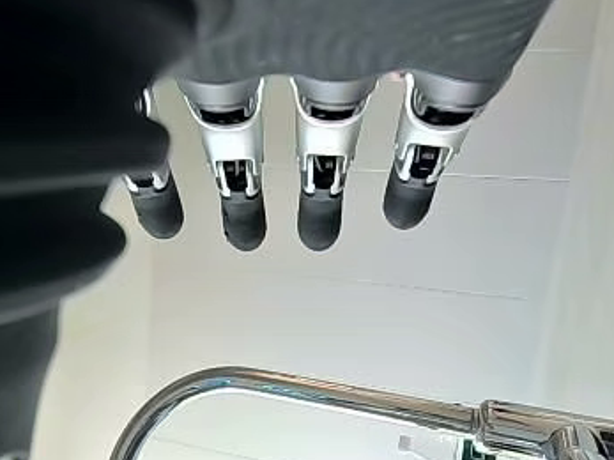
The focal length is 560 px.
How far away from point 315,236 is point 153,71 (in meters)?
0.129

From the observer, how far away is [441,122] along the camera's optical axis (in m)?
0.142

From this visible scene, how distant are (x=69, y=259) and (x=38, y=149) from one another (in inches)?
0.51

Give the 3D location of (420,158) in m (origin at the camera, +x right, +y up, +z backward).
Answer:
(0.031, 0.019, -0.164)

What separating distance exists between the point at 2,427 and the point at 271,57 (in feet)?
0.217

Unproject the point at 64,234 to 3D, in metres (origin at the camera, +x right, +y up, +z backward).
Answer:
(-0.027, -0.001, -0.062)

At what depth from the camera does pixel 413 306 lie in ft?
5.017

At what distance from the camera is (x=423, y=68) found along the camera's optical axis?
9.7 centimetres

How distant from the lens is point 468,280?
57.43 inches

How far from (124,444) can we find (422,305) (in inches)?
46.32

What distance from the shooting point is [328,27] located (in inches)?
3.39

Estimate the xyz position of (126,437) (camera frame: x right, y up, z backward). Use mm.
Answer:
(-151, -174, -439)

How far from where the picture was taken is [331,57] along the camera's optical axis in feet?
0.304

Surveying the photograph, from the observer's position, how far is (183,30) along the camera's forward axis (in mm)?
71

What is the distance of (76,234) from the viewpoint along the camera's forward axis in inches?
2.50

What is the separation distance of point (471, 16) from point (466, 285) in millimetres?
1440

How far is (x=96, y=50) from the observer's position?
0.061m

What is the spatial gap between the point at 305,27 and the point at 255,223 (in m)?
0.114
